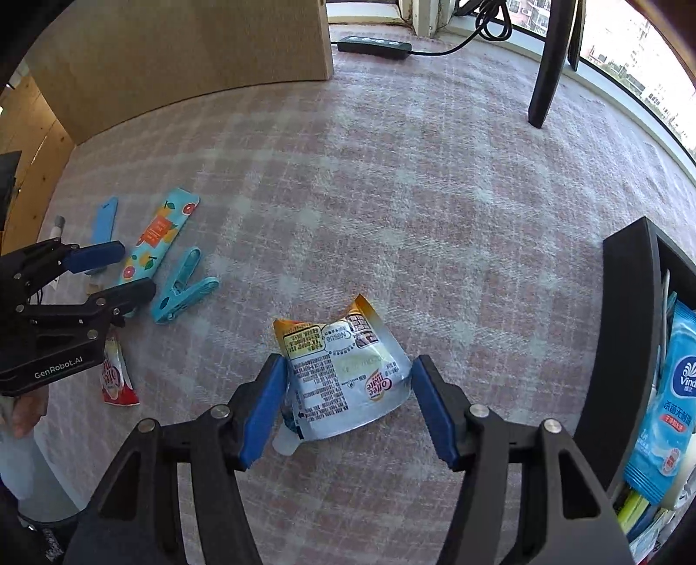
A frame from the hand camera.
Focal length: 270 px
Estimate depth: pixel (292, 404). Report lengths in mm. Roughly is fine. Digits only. 112
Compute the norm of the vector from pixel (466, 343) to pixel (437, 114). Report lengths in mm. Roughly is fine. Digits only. 155
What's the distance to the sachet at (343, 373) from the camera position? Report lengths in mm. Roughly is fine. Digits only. 111
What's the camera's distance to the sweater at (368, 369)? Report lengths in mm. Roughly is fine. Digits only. not in frame
